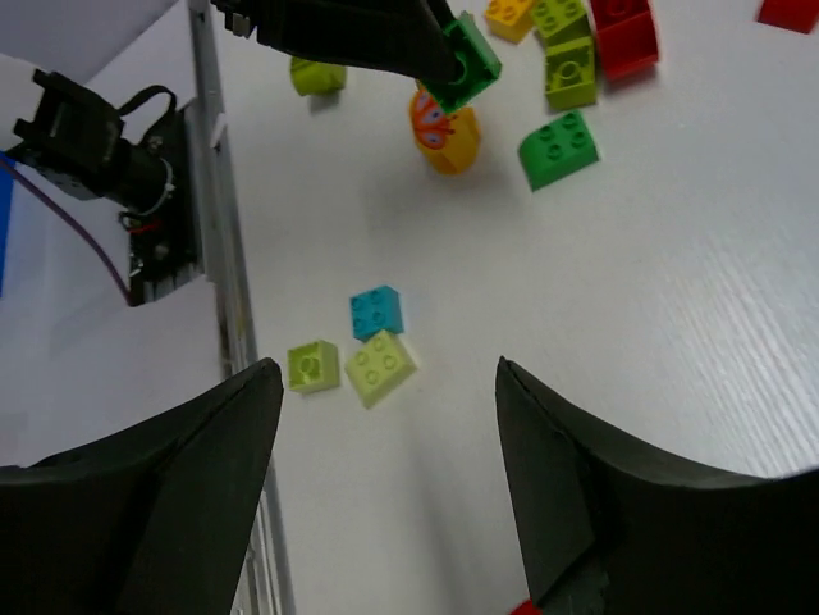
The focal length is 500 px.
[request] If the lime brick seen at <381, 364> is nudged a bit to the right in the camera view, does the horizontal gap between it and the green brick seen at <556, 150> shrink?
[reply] yes
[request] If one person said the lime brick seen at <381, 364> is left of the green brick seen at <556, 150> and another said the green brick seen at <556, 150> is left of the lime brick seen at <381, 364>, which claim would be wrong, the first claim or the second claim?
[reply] the second claim
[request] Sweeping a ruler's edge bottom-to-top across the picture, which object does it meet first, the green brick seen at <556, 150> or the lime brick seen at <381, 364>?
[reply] the lime brick
